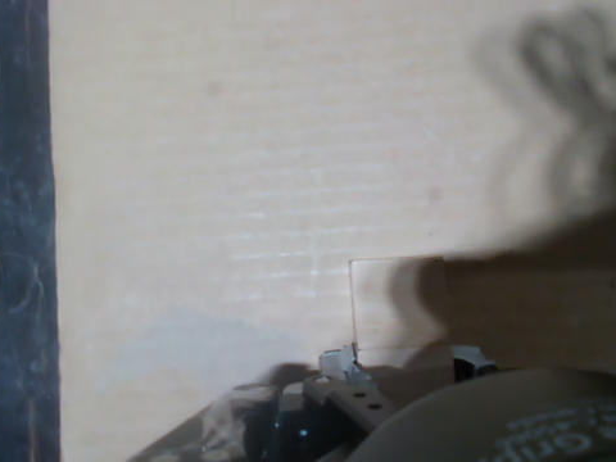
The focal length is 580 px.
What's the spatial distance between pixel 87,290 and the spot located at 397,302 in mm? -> 120 millimetres
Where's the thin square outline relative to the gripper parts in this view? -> It's just above the gripper parts, near the bottom of the view.
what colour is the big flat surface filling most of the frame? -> Pale tan / beige
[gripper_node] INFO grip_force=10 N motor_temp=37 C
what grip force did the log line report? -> 10 N
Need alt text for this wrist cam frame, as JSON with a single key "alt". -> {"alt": "Blurry close view of a gripper over a flat surface, with a faint square outline and shadows"}
